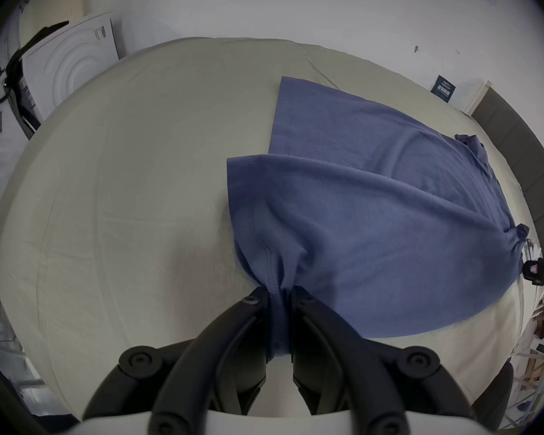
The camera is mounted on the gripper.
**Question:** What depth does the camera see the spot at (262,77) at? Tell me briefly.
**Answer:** Looking through the camera, the spot at (262,77) is about 258 millimetres away.

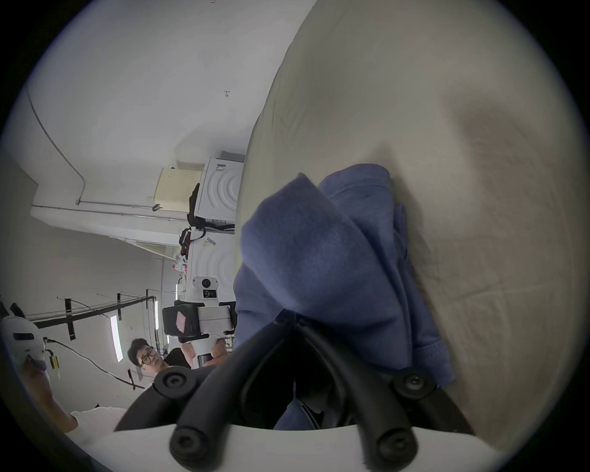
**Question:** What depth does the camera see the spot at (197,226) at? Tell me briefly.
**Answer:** Looking through the camera, the spot at (197,226) is about 1170 millimetres away.

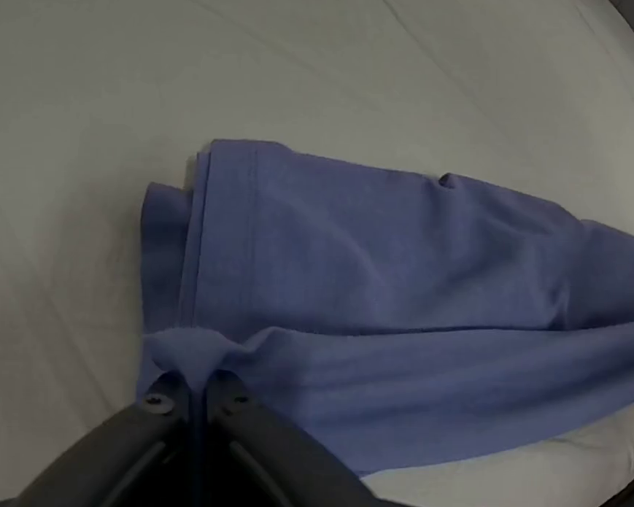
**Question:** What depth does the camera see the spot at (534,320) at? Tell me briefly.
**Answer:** Looking through the camera, the spot at (534,320) is about 218 millimetres away.

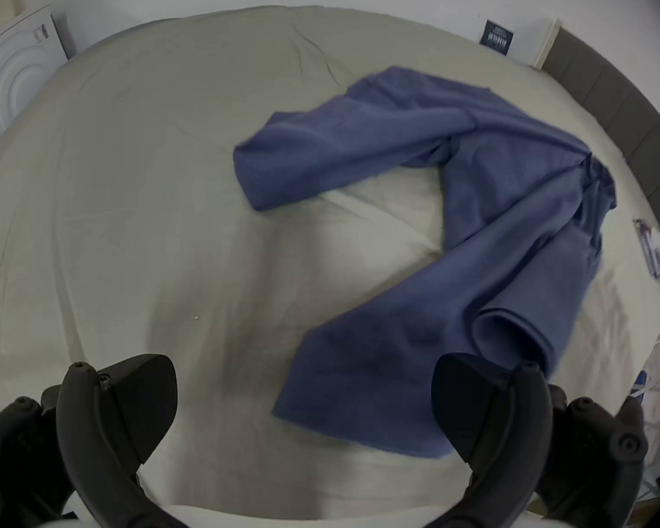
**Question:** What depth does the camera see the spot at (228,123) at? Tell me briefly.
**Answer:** Looking through the camera, the spot at (228,123) is about 182 millimetres away.

